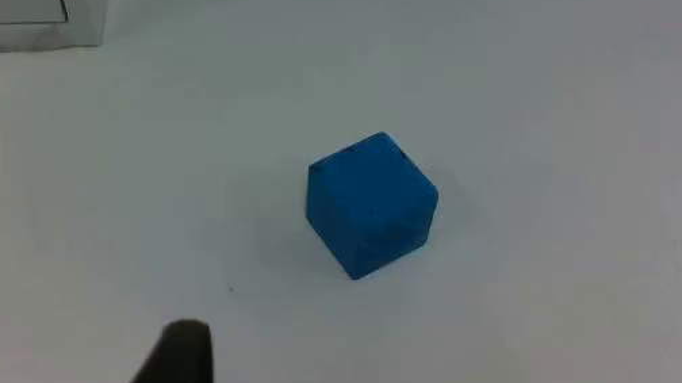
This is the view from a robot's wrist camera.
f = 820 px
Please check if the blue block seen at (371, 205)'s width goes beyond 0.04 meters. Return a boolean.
True
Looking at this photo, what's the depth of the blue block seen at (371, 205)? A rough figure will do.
About 41 centimeters
